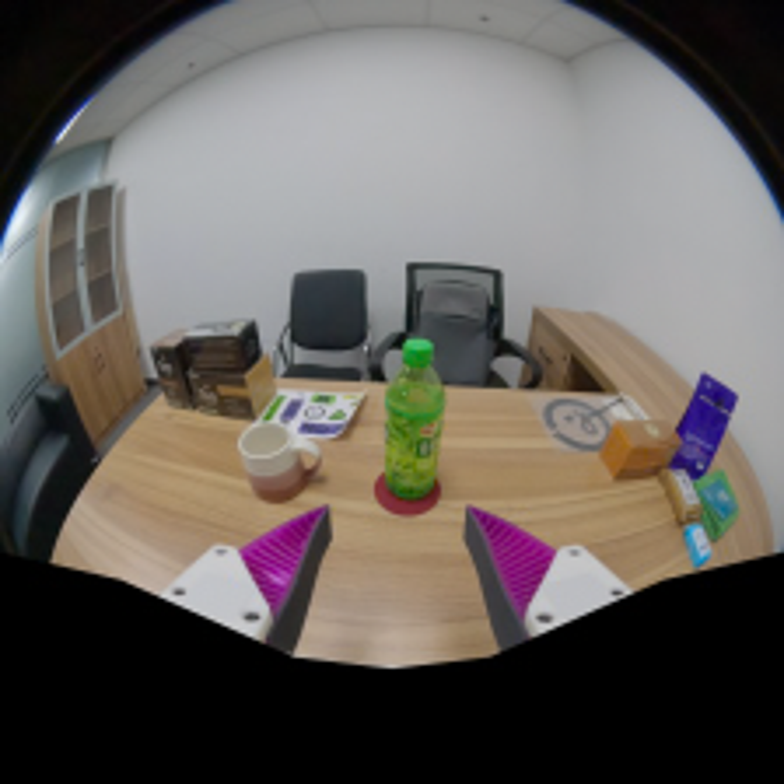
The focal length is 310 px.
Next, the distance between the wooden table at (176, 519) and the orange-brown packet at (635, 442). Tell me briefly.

Straight line: 0.675 m.

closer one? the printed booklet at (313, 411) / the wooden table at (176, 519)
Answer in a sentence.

The wooden table is closer.

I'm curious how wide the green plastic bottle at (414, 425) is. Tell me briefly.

About 0.060 m across.

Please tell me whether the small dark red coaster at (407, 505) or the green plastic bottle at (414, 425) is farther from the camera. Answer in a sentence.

The small dark red coaster, it's more distant.

